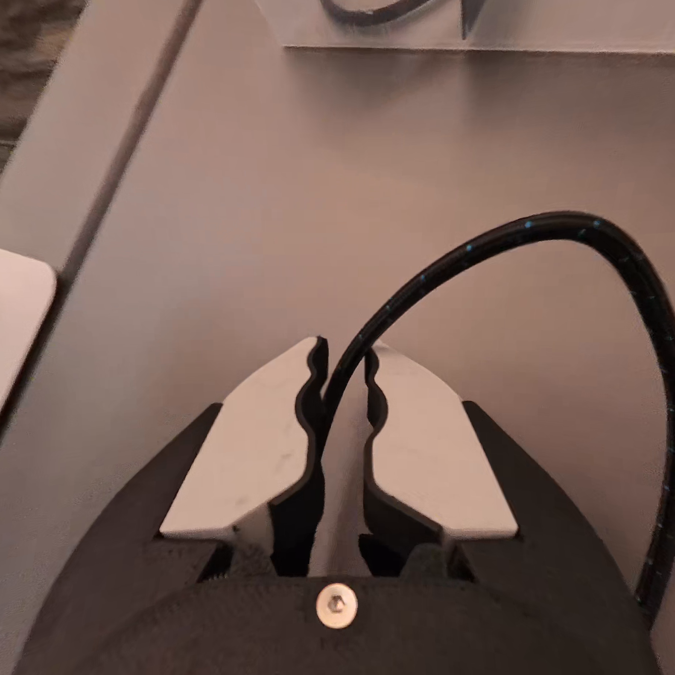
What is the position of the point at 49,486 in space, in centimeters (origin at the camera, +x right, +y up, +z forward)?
(-19.1, -10.0, 22.6)

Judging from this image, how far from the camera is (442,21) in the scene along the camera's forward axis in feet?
0.65

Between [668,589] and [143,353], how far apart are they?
0.28 metres

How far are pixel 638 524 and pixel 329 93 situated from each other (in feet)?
0.92

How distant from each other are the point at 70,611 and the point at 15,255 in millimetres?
368

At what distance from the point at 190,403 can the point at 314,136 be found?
0.603 ft

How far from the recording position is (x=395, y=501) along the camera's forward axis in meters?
0.07

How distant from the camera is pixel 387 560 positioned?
0.14 metres

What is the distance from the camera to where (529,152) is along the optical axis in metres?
0.18

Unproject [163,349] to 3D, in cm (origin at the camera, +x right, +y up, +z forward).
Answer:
(-11.2, -0.9, 22.5)

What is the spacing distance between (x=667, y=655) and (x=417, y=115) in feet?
0.86

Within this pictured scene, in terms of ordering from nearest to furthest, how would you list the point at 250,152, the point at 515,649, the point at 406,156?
the point at 515,649
the point at 406,156
the point at 250,152

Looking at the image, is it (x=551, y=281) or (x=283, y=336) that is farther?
(x=283, y=336)

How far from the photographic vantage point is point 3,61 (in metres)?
2.36

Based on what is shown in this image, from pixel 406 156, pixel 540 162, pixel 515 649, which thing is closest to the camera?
pixel 515 649

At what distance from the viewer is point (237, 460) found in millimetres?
75

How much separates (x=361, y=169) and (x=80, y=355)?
0.23 metres

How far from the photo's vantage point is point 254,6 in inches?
11.47

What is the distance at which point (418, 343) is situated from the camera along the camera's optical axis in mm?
168

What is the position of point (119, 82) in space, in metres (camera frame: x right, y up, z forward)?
(-0.194, 0.224, 0.335)

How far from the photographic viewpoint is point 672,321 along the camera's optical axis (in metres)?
0.09

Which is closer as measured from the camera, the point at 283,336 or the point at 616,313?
the point at 616,313

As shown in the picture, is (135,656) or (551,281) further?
(551,281)
